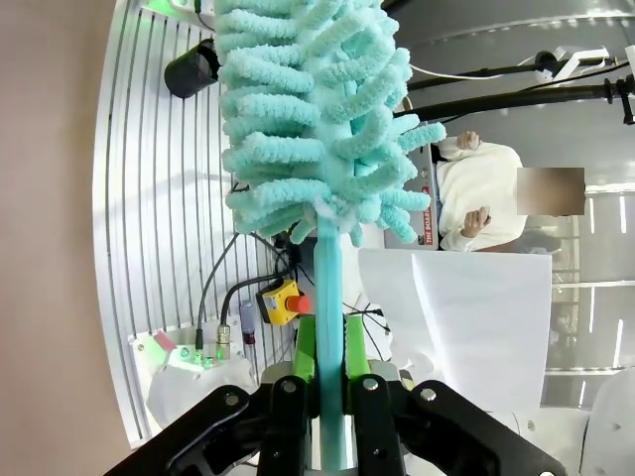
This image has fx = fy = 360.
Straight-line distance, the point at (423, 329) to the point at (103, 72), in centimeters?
64.6
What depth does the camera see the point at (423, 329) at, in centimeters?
62.8
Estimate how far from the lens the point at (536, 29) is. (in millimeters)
1813
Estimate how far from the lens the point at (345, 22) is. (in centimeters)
10.3
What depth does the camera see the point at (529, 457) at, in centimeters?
7.1
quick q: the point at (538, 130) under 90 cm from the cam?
no
